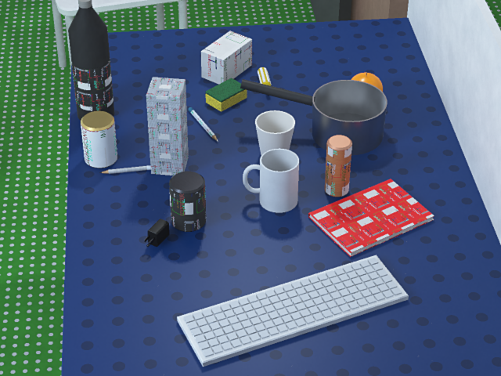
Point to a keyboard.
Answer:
[290, 309]

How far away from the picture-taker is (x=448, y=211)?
2.487m

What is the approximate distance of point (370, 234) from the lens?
7.902 feet

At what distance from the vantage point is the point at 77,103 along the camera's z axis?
8.910ft

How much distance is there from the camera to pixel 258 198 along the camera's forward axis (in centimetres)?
251.8

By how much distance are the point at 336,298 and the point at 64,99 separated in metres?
2.145

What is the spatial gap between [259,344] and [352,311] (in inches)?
7.83

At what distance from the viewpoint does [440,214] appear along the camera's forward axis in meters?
2.479

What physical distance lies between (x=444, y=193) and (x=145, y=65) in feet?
2.806

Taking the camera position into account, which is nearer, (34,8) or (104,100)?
(104,100)

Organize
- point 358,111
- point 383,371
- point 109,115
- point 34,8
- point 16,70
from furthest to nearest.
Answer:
point 34,8
point 16,70
point 358,111
point 109,115
point 383,371

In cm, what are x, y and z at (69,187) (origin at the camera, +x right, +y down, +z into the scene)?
(-39.7, -0.1, 254.5)

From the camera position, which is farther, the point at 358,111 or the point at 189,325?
the point at 358,111

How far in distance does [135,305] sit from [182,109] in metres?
0.465

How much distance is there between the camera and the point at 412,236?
7.948 feet

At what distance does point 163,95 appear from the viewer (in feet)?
8.044

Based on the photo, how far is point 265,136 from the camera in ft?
8.433

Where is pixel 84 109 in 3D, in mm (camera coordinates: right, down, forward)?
(-388, -184, 2708)

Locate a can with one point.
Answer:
(188, 201)
